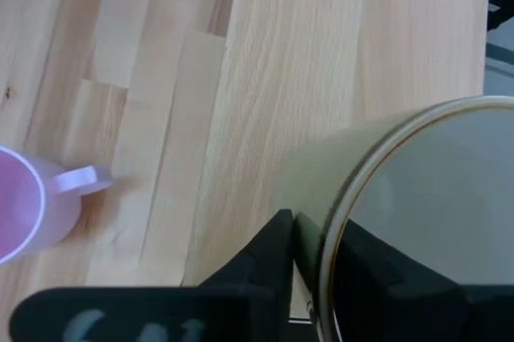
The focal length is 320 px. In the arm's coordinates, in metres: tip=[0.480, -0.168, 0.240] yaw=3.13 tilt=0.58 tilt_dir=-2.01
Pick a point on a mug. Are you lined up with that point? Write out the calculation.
Mug: at (19, 193)
Spot straight below the gripper: (255, 223)
Gap right in the image ≈ -0.192 m
Gap up in the image ≈ 0.028 m
Image right, in the arm's axes = (cos(yaw), sin(yaw)) = (cos(3.13), sin(3.13)) = (-1.000, 0.012)
Image up, in the arm's axes = (-sin(yaw), cos(yaw)) = (-0.012, -1.000)
Move = gap right × image right + gap up × image up = -0.192 × (-1.000, 0.012) + 0.028 × (-0.012, -1.000) = (0.192, -0.030) m
New position = tip + move = (0.480, -0.168) + (0.192, -0.030) = (0.672, -0.198) m
Length of the move = √(0.192² + (-0.030)²) = 0.194 m
Lined up (within 0.02 m)? 0.194 ≥ 0.02, so no
